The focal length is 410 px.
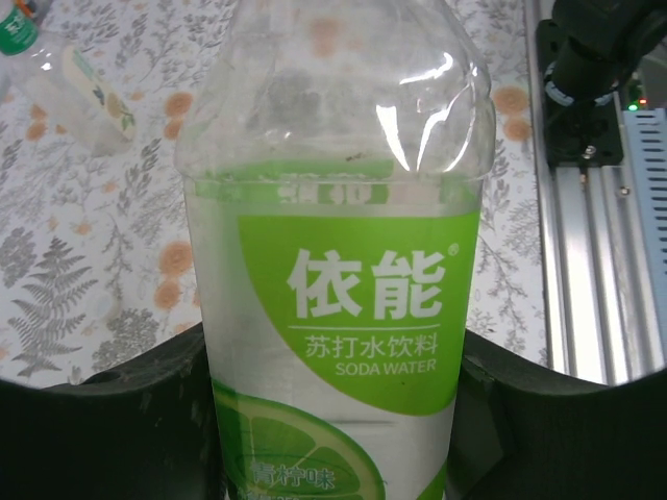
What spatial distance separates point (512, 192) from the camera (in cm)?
41.6

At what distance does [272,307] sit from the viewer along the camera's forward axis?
71 mm

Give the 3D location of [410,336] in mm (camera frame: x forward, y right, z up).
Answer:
(71, 14, -15)

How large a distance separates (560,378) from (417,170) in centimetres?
4.7

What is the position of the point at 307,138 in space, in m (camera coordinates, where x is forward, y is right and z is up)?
(0.064, -0.003, 0.018)

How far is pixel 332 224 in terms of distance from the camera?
0.065 m

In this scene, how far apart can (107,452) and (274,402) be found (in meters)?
0.030

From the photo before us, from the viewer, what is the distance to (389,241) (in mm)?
66

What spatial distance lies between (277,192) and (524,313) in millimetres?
364

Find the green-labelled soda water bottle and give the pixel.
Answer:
[336, 302]

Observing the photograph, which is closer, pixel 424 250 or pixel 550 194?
pixel 424 250

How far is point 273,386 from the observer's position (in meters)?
0.075

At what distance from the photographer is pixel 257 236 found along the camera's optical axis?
6.8cm

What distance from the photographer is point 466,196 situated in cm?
6.8

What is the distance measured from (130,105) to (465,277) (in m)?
0.579

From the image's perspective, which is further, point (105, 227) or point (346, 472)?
point (105, 227)

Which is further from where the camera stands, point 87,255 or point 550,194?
point 87,255

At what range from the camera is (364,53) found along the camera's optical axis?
0.220ft
